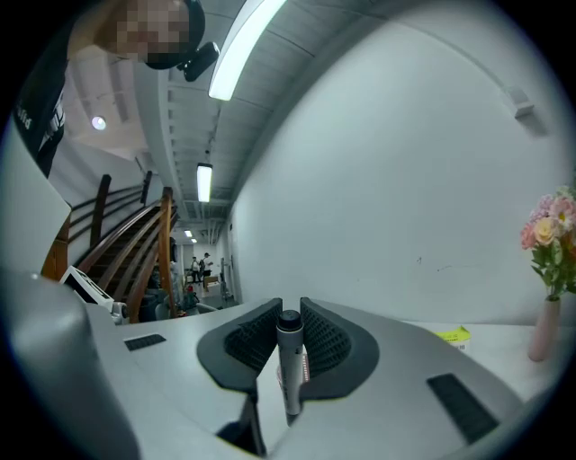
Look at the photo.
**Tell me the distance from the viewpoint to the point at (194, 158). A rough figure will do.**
The camera sees the point at (194, 158) at a depth of 1.87 metres.

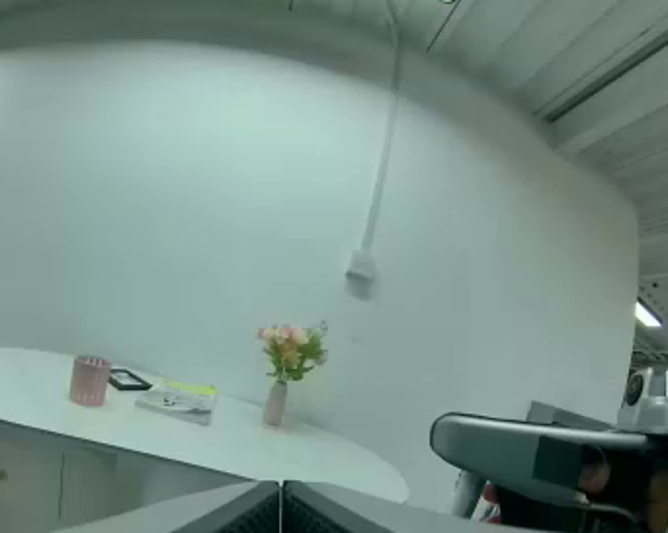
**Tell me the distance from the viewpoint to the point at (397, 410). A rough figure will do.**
The camera sees the point at (397, 410) at a depth of 1.08 metres.

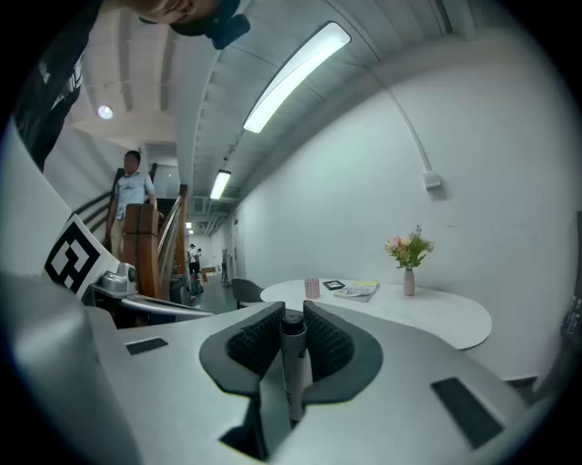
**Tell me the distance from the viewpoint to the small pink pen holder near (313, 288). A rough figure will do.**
The camera sees the small pink pen holder near (313, 288) at a depth of 0.75 metres.

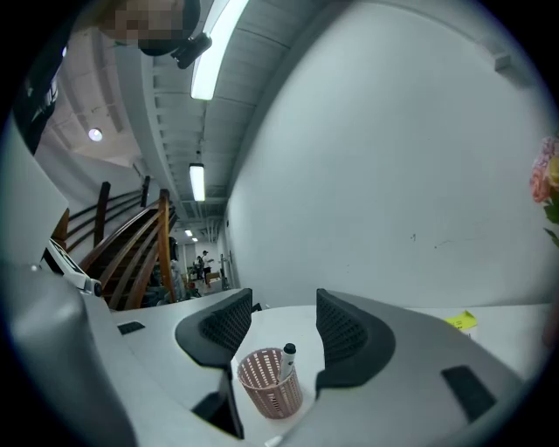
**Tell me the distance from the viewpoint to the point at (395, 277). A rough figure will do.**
The camera sees the point at (395, 277) at a depth of 0.33 metres.

